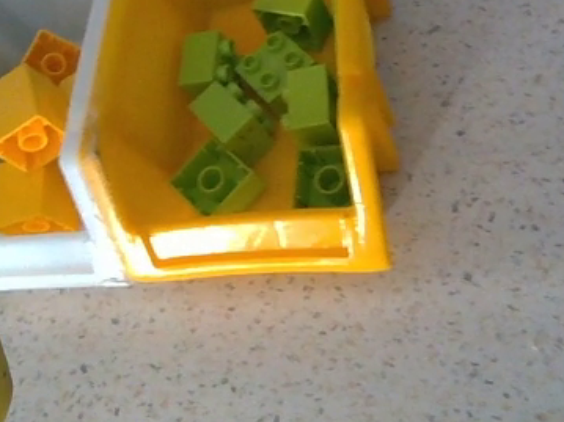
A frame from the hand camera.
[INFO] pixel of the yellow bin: (253, 253)
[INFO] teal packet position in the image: Teal packet not visible
